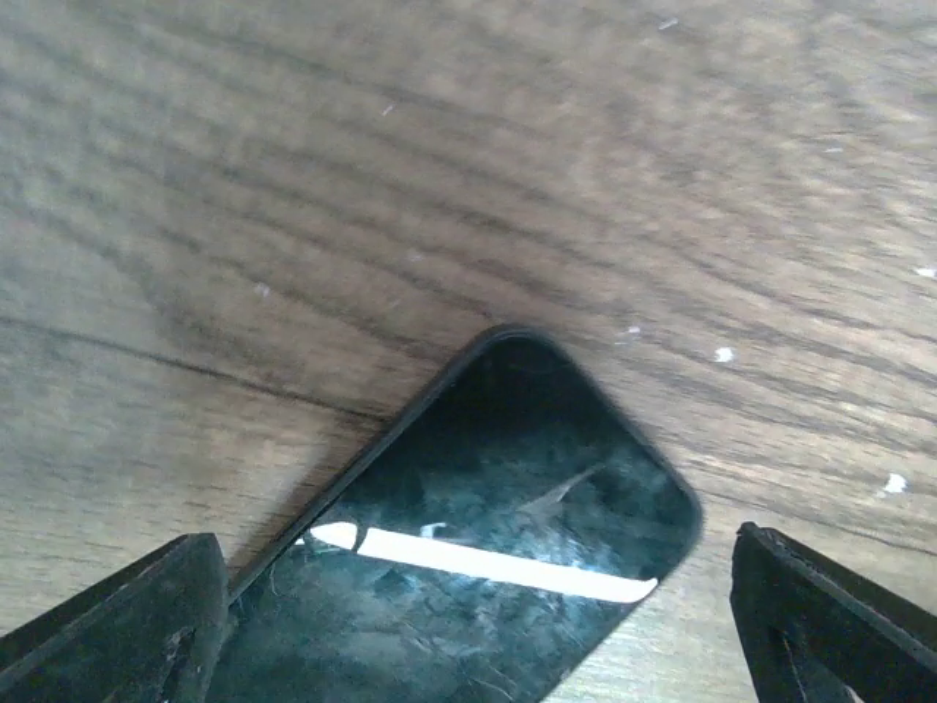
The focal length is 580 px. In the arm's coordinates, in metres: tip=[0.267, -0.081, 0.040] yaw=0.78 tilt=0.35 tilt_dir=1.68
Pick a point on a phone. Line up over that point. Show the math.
Phone: at (486, 542)
Where the gripper would land: (449, 499)
Error right in the image ~ 0.007 m
Error up in the image ~ -0.011 m
Image right, in the arm's axes = (cos(yaw), sin(yaw)) = (cos(0.78), sin(0.78)) = (0.711, 0.703)
Image up, in the arm's axes = (-sin(yaw), cos(yaw)) = (-0.703, 0.711)
Move = error right * image right + error up * image up = 0.007 * (0.711, 0.703) + (-0.011) * (-0.703, 0.711) = (0.013, -0.003) m
New position = tip + move = (0.267, -0.081) + (0.013, -0.003) = (0.280, -0.084) m
Length of the move = sqrt(0.013**2 + (-0.003)**2) = 0.013 m
Lined up to begin with (within 0.02 m)? 0.013 < 0.02, so yes
